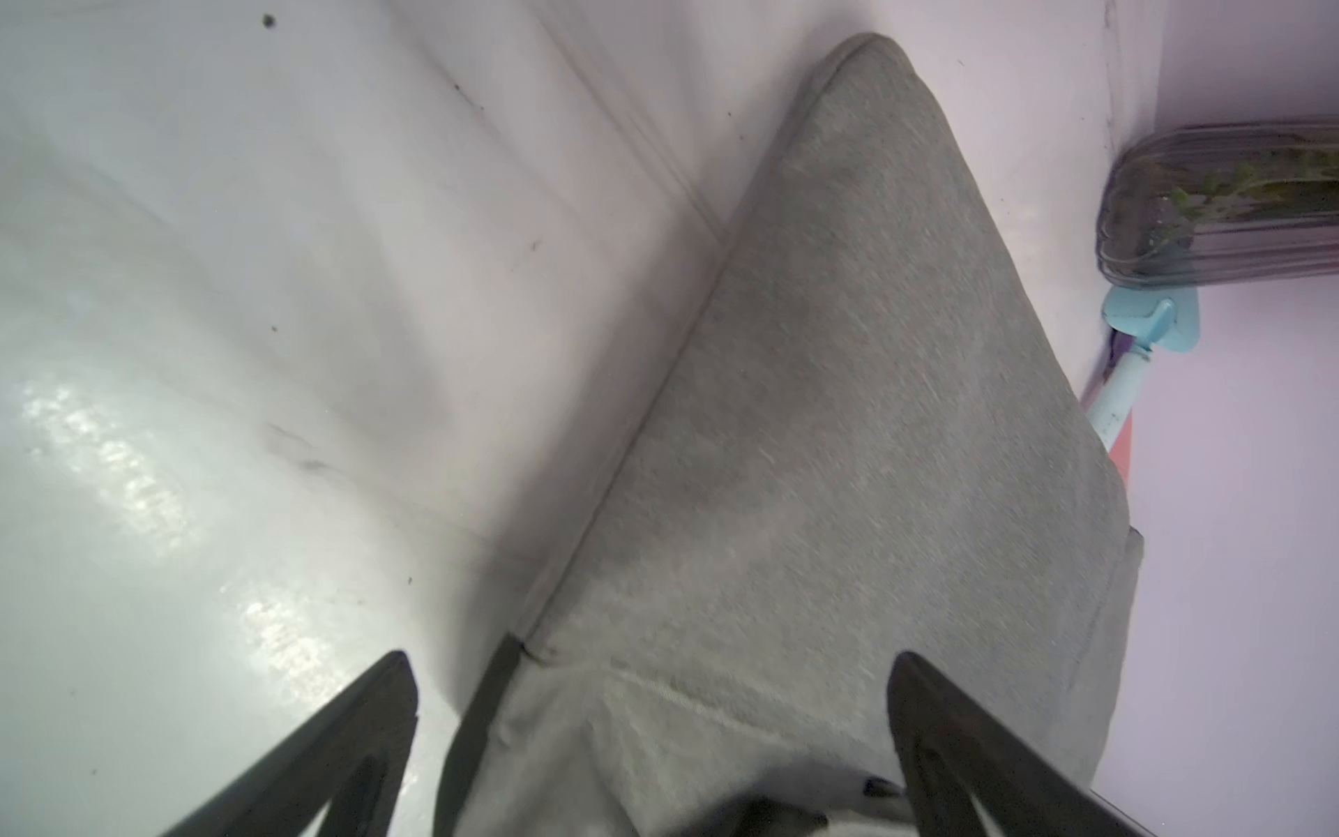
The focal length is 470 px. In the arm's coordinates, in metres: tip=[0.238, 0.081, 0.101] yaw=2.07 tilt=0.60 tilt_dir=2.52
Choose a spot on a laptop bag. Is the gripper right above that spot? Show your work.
Laptop bag: at (834, 471)
Where the gripper would land: (540, 522)
Offset right in the image ≈ 0.089 m
Offset up in the image ≈ 0.017 m
Image right, in the arm's axes = (cos(yaw), sin(yaw)) = (cos(2.07), sin(2.07)) = (-0.479, 0.878)
Image up, in the arm's axes = (-sin(yaw), cos(yaw)) = (-0.878, -0.479)
Move = offset right × image right + offset up × image up = 0.089 × (-0.479, 0.878) + 0.017 × (-0.878, -0.479) = (-0.058, 0.070) m
New position = tip + move = (0.238, 0.081) + (-0.058, 0.070) = (0.180, 0.151) m
Distance to move = √((-0.058)² + 0.070²) = 0.091 m
Lined up (within 0.02 m)? 0.091 ≥ 0.02, so no
